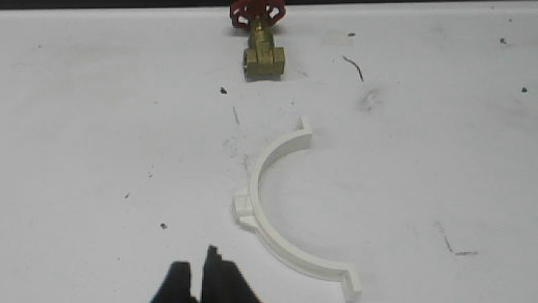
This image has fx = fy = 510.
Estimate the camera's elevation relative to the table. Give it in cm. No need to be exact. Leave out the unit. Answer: 33
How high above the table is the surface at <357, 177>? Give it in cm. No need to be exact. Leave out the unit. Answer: 0
